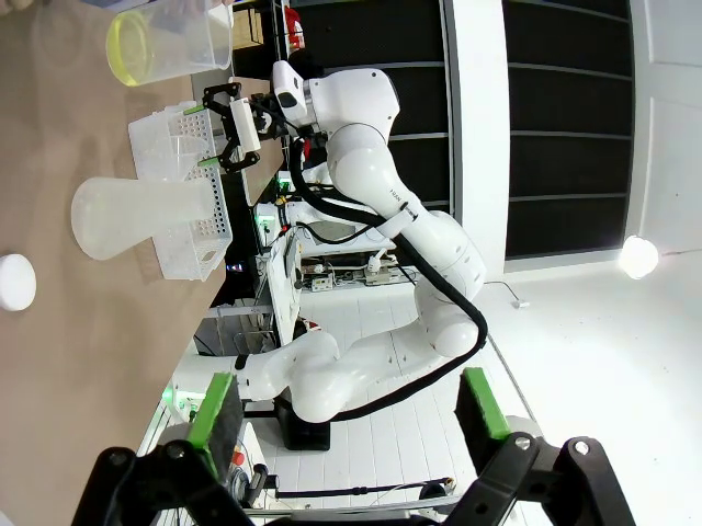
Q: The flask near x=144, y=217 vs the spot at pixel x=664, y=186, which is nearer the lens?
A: flask near x=144, y=217
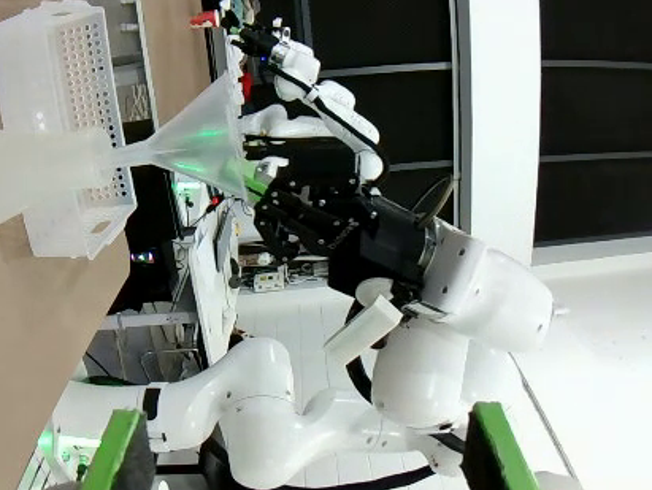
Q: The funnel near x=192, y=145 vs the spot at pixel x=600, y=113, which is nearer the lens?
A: funnel near x=192, y=145
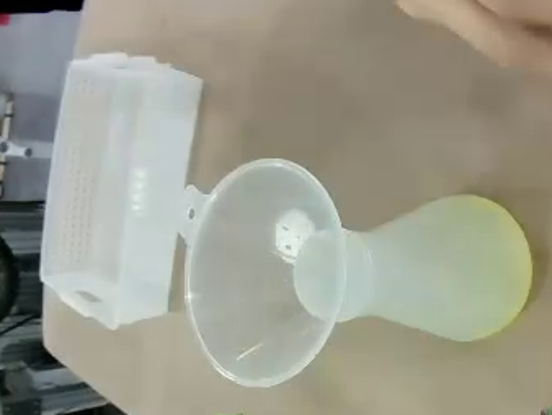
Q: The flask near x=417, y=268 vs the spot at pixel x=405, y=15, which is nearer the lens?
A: flask near x=417, y=268
